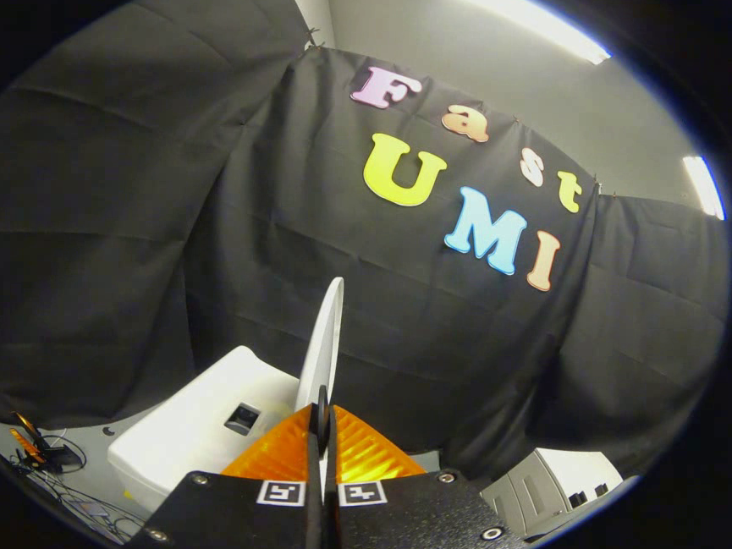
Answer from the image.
> Can you tell how far the spot at 283,255 is from the camera, in metres?
0.966
> Looking at this photo, is the spot at 101,326 or the spot at 400,363 farther from where the picture was taken?
spot at 400,363
> Any idea how far the spot at 267,159 is from the spot at 101,326, in metres?
0.866
> How much further away from here is the spot at 267,159 than the spot at 132,250, in metres?
0.351
